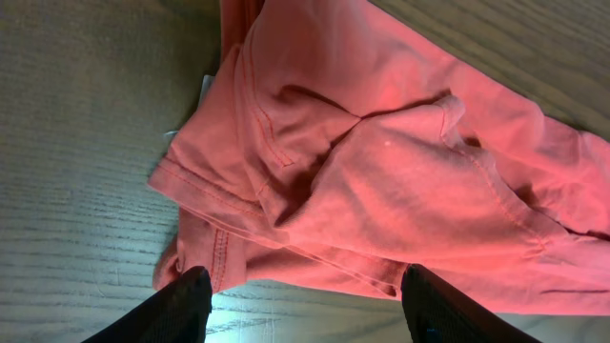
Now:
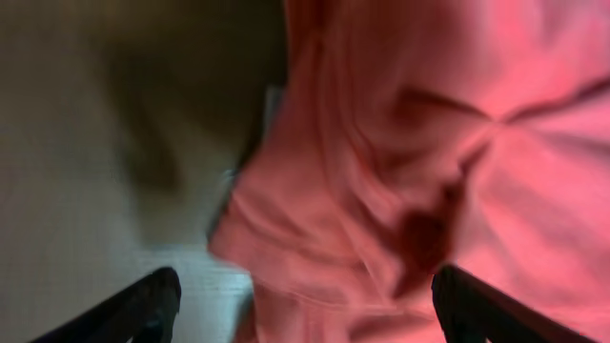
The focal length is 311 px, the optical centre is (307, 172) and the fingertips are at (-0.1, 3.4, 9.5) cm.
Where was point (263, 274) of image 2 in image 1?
[187, 202]
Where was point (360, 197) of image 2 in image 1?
[261, 156]
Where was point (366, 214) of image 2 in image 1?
[264, 169]
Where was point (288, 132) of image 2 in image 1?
[213, 104]
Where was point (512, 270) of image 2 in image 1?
[360, 216]
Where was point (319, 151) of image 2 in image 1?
[233, 118]
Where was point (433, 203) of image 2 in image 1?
[312, 166]
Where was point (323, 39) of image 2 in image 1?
[240, 47]
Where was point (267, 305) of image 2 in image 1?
[187, 222]
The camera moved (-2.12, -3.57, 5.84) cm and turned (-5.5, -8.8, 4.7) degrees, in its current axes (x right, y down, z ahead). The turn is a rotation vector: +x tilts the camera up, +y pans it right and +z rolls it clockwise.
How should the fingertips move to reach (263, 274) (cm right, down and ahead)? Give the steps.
Same point in image 1: (187, 202)
Lens distortion: small
Without the rotation = (187, 202) rotated by (5.5, 8.8, -4.7) degrees = (241, 179)
Disparity in y = 179 - 274 = -95 px
Pixels from centre = 179 - 172 = 7 px
Depth = (focal length · move down - pixels from centre · move ahead) / disparity = (311 · (-3.57) - 7 · 5.84) / (-95) = (-1110.27 - 40.88) / (-95) = -1151.15 / (-95) = 12.1 cm
Right of the camera = (x - centre x) · depth / focal length = (263 - 307) · 12.1 / 311 = -1.7 cm
Down from the camera = (y - centre y) · depth / focal length = (274 - 172) · 12.1 / 311 = 4.0 cm
From the fingertips = (right, down, depth) - fingertips = (-1.7, 4.0, 12.1) - (-0.1, 3.4, 9.5) = (-1.6, 0.6, 2.6) cm
Between the fingers? no
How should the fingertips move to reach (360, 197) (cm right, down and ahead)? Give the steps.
Same point in image 1: (261, 156)
Lens distortion: small
Without the rotation = (261, 156) rotated by (5.5, 8.8, -4.7) degrees = (307, 128)
Disparity in y = 128 - 197 = -69 px
Pixels from centre = 128 - 172 = -44 px
Depth = (focal length · move down - pixels from centre · move ahead) / disparity = (311 · (-3.57) - (-44) · 5.84) / (-69) = (-1110.27 - (-256.96)) / (-69) = -853.31 / (-69) = 12.4 cm
Right of the camera = (x - centre x) · depth / focal length = (360 - 307) · 12.4 / 311 = 2.1 cm
Down from the camera = (y - centre y) · depth / focal length = (197 - 172) · 12.4 / 311 = 1.0 cm
From the fingertips = (right, down, depth) - fingertips = (2.1, 1.0, 12.4) - (-0.1, 3.4, 9.5) = (2.2, -2.4, 2.9) cm
Between the fingers? no
